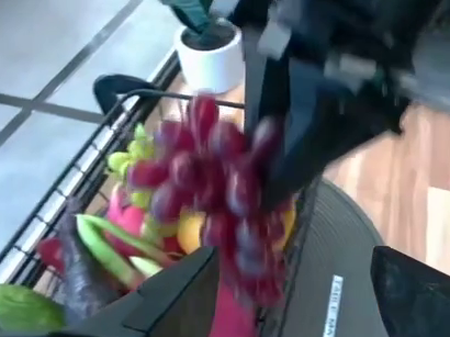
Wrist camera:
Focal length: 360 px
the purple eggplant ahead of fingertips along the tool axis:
0.108 m.
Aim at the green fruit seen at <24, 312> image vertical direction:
Down.
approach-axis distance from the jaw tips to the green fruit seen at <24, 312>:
0.111 m.
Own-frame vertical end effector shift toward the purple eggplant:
Down.
